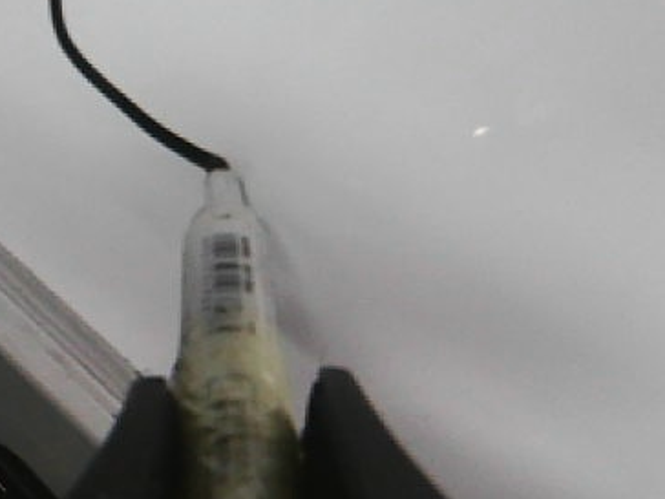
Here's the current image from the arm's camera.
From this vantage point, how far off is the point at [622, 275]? I'd say 16.2 cm.
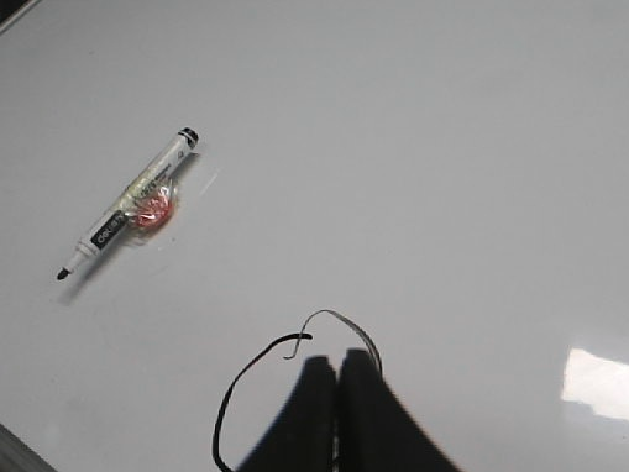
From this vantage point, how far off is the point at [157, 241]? I'd say 42.0 cm.
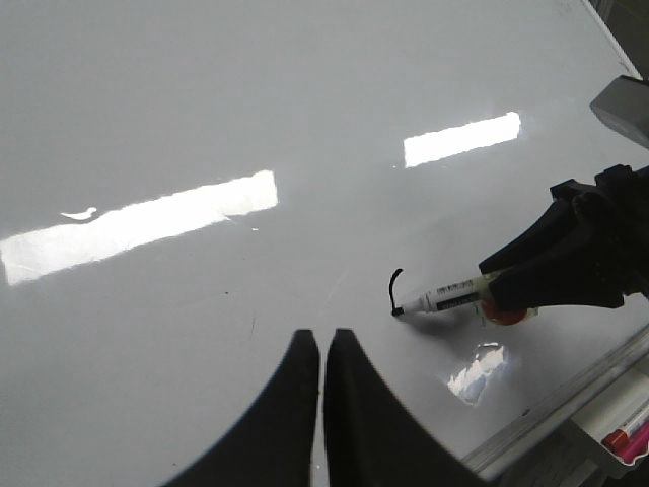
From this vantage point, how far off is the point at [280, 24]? I'd say 39.6 cm.
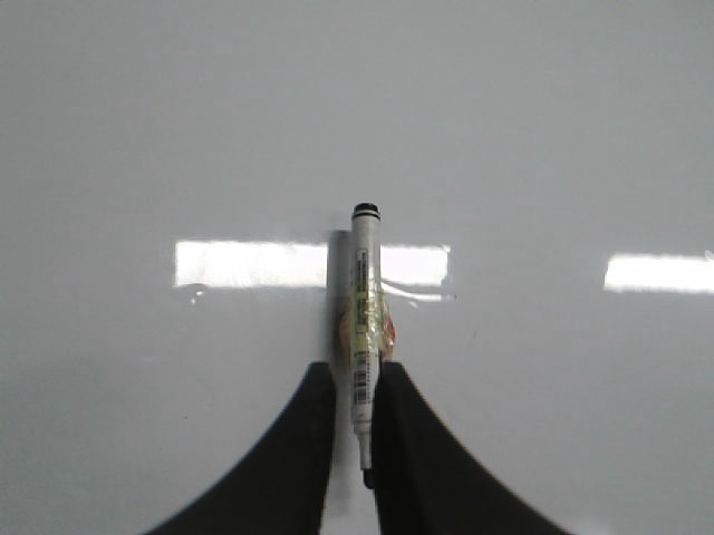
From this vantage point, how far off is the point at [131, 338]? I'd say 23.6 cm.
